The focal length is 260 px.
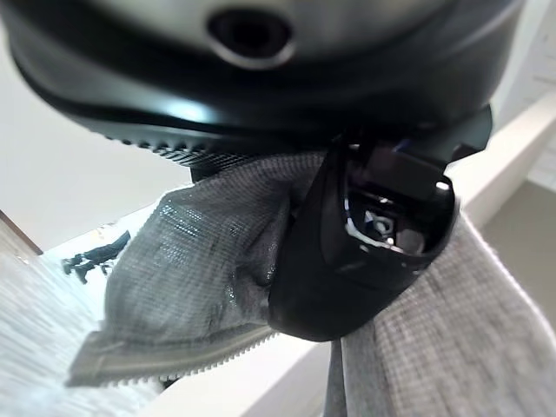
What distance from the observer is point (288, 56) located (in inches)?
1.82

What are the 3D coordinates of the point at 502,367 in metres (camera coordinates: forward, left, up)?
(0.064, -0.052, -0.037)

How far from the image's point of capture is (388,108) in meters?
0.060

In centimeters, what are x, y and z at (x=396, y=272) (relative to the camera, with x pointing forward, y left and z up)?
(6.1, -2.5, -1.2)

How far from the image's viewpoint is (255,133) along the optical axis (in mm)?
65

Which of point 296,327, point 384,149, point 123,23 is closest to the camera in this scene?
point 123,23

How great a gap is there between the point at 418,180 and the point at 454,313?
0.120 feet

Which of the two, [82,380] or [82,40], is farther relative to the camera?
[82,380]

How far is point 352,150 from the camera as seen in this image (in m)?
0.064

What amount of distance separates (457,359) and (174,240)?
0.088 m

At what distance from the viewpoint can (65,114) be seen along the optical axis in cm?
6.0

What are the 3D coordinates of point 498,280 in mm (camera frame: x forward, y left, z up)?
(63, -50, -15)

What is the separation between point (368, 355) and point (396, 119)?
0.068 metres

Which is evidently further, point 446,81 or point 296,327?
point 296,327

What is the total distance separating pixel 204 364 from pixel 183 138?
0.271 ft

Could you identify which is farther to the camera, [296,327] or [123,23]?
[296,327]

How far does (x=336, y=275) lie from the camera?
66 millimetres

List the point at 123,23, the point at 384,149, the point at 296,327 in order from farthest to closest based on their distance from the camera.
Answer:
the point at 296,327
the point at 384,149
the point at 123,23

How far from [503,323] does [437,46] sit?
6.3cm

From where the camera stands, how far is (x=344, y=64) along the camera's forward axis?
4.9 cm

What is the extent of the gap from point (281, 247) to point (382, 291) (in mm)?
33

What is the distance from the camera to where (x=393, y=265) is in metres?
0.060

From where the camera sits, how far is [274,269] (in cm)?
8.6
